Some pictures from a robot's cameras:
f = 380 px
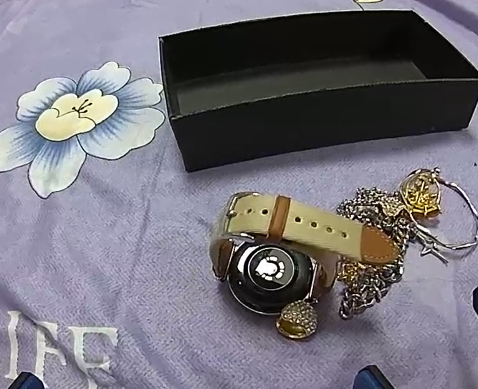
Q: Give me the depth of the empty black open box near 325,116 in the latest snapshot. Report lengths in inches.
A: About 8.0 inches.
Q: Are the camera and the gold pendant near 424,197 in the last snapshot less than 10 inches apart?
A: Yes.
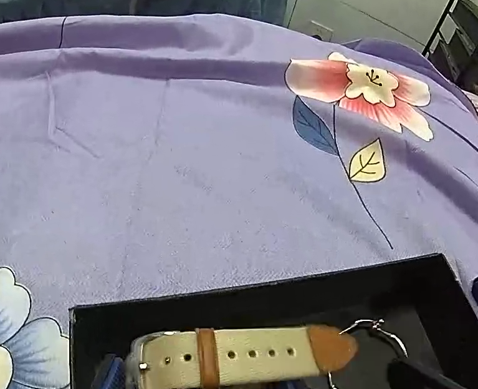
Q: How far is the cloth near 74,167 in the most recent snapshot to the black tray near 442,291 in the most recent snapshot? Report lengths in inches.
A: About 9.6 inches.
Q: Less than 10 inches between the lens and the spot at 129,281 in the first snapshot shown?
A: Yes.
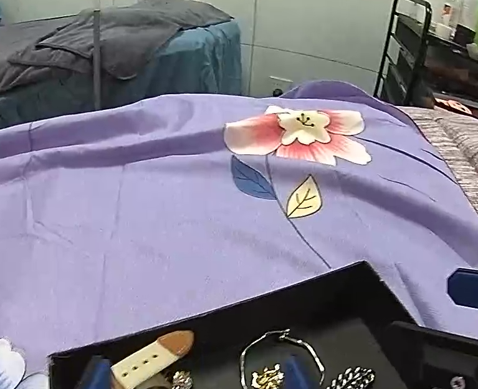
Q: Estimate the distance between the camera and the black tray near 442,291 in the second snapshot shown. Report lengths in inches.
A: About 7.4 inches.
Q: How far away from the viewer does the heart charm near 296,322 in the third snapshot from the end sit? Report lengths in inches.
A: About 6.0 inches.
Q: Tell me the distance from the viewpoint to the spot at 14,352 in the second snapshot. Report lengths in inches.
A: About 6.1 inches.
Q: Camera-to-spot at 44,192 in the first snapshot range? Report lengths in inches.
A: About 8.5 inches.
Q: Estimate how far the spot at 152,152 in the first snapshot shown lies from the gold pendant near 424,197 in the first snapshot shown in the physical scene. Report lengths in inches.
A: About 6.3 inches.
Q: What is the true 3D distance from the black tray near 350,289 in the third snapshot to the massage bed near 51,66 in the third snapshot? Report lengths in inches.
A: About 31.1 inches.
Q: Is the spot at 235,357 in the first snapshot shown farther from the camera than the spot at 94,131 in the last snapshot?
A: No.
